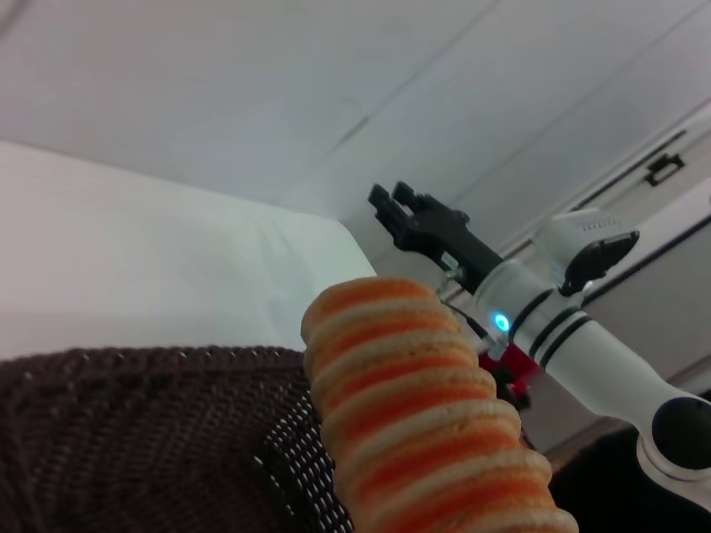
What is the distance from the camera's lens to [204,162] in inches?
25.44

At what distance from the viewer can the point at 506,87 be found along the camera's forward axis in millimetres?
811

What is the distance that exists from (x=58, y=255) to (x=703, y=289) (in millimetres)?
2263

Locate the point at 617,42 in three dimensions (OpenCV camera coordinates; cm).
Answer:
(33.7, -28.5, 85.6)

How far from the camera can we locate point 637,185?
130.7 centimetres

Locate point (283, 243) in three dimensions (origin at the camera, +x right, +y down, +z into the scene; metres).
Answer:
(-0.072, -0.029, 0.762)

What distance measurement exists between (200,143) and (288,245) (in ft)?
0.603

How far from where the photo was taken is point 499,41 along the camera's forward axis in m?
0.724

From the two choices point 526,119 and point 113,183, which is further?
point 526,119

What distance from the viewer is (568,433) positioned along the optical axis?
2.328 meters

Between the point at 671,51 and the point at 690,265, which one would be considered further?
the point at 690,265

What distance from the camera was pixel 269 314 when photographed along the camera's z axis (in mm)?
640

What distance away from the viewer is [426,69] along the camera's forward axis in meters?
0.699

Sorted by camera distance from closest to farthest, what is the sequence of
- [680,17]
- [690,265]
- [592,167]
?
[680,17], [592,167], [690,265]

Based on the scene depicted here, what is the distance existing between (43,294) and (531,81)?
0.625 m

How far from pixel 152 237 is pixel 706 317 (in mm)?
2168

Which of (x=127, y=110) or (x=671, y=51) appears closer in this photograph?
(x=127, y=110)

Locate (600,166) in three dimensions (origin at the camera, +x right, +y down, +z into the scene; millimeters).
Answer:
(439, -180, 1186)

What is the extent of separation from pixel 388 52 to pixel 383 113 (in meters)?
0.091

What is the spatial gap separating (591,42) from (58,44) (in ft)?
2.040

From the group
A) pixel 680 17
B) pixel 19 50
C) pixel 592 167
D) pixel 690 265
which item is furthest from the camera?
pixel 690 265

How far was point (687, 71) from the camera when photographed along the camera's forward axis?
103.5 cm

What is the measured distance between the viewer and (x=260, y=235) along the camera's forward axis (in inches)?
28.79
